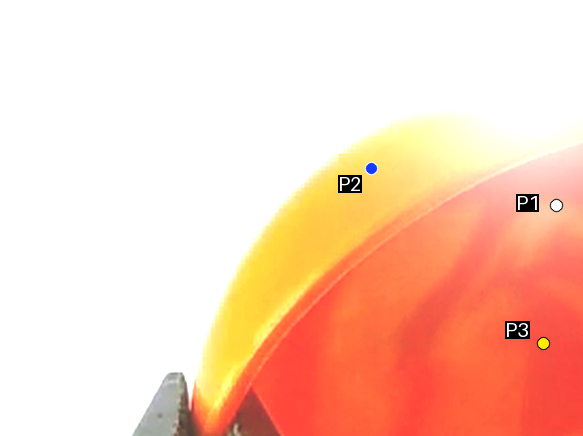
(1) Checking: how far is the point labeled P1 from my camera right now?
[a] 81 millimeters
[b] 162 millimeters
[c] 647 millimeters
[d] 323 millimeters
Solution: b
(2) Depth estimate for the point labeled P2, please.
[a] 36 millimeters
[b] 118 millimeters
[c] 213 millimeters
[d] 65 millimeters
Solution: b
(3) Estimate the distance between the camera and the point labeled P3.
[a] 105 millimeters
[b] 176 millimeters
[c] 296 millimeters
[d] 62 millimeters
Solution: b
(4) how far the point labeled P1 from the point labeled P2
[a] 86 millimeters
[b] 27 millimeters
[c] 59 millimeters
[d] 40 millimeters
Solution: c
